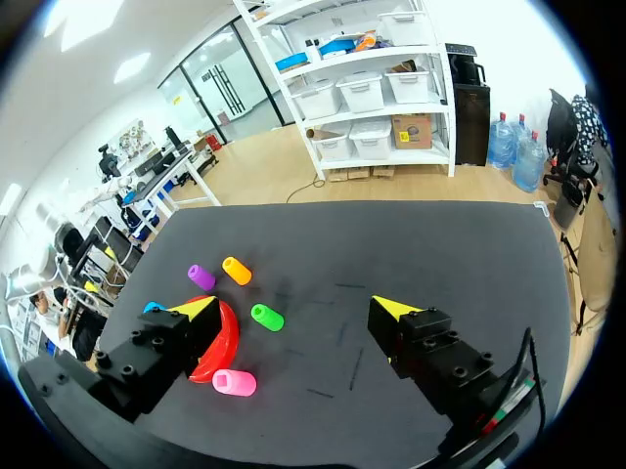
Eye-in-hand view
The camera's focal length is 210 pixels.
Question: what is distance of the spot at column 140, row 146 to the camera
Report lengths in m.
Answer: about 2.838 m

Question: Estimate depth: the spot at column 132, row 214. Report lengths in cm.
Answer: about 237.8 cm

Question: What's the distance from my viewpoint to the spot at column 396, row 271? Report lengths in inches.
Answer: about 10.8 in

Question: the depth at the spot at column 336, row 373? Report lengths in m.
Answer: about 0.210 m

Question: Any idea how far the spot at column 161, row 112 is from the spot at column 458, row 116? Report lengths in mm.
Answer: about 4924 mm

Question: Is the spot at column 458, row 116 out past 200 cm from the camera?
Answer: no

